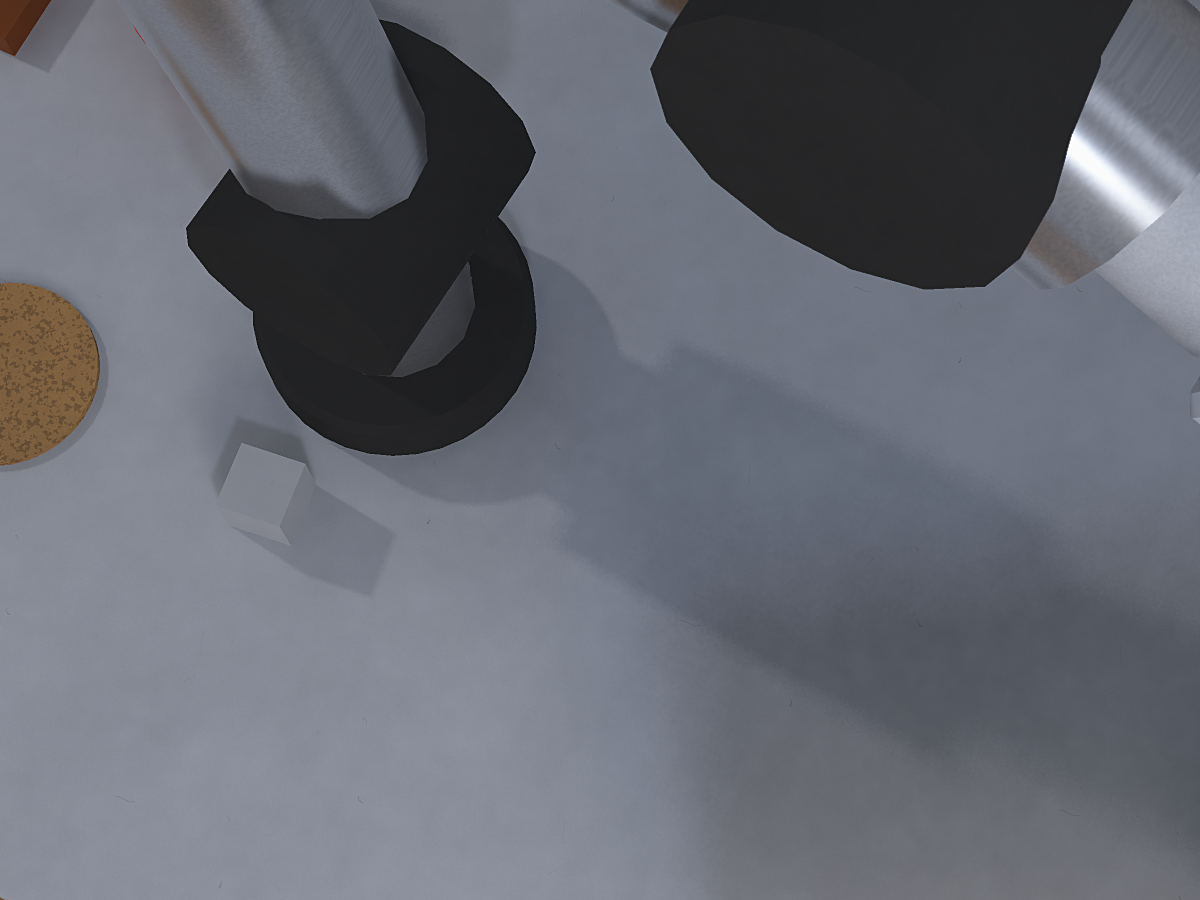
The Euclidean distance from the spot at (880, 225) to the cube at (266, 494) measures 17.8 in.
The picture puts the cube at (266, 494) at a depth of 33.7 in.
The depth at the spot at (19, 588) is 34.4 in.
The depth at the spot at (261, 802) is 33.1 in.
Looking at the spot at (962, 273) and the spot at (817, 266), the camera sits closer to the spot at (962, 273).
